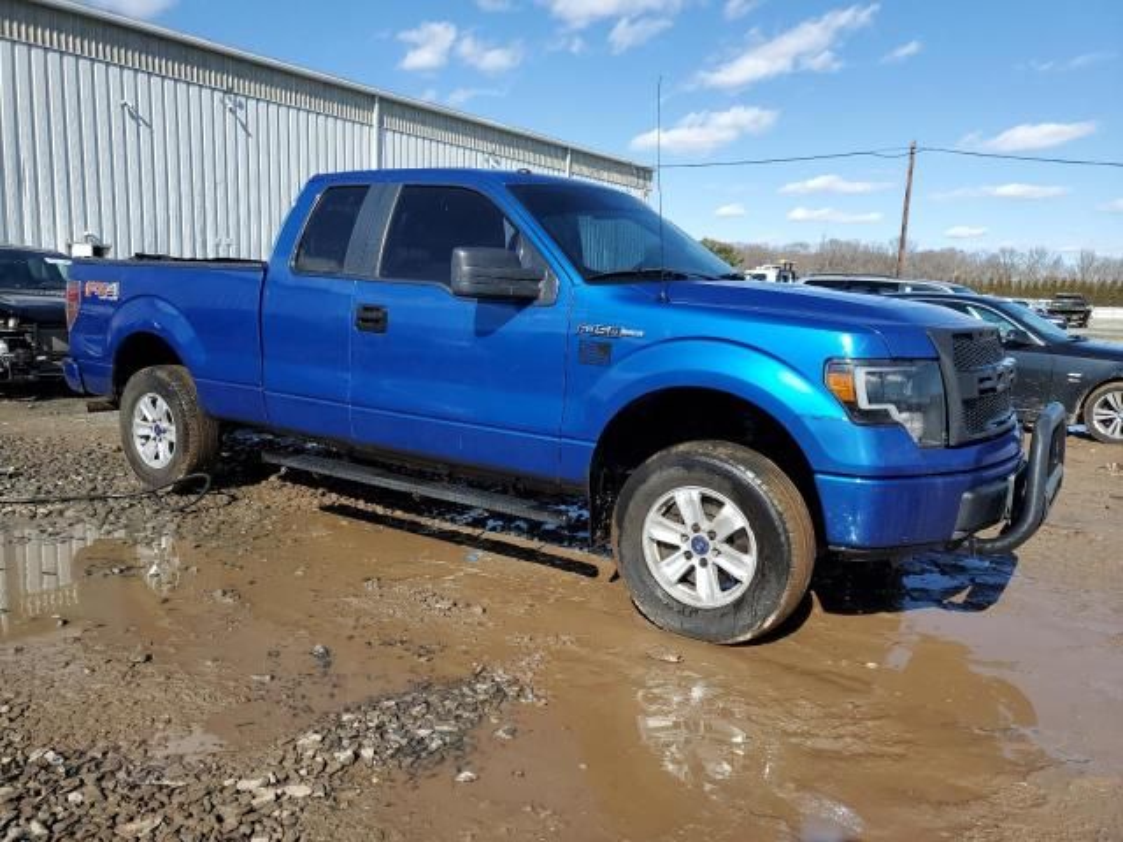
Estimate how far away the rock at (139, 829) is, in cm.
248.0
